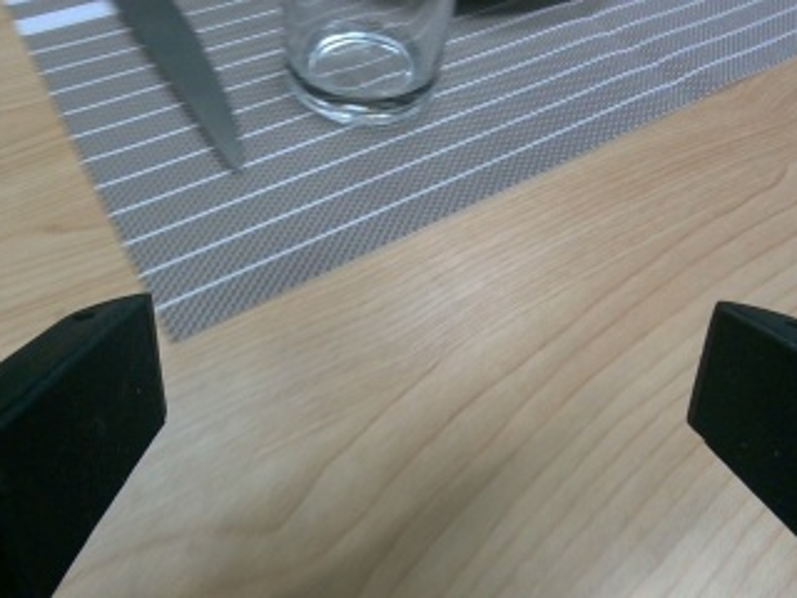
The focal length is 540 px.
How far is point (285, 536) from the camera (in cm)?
12.5
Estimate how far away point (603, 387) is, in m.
0.15
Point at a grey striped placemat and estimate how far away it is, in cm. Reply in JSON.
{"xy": [561, 73], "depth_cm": 22.1}
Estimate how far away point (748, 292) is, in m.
0.17
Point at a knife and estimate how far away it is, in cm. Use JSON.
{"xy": [160, 31], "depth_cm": 20.9}
